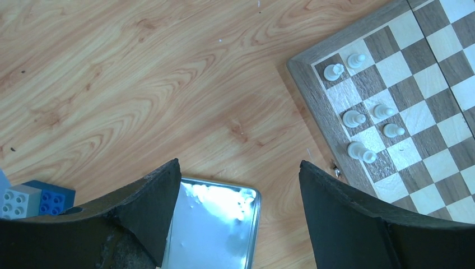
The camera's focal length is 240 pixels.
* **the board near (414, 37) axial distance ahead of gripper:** 16.9 centimetres
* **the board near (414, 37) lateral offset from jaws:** Right 19.0 centimetres
